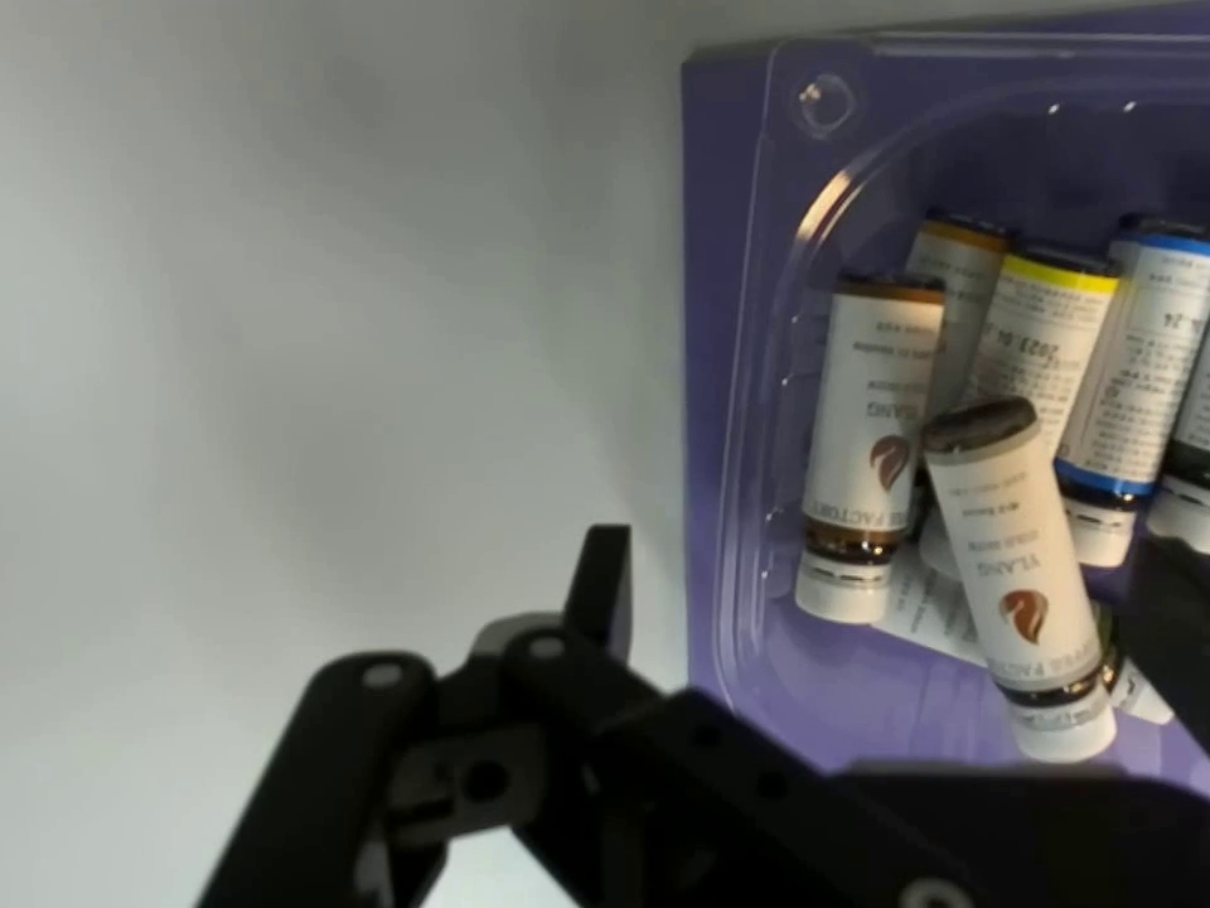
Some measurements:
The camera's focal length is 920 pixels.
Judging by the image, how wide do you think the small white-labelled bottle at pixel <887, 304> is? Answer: 2.3 cm
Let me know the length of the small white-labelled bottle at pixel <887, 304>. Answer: 7.8 cm
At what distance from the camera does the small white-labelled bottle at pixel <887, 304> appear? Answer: 19.4 cm
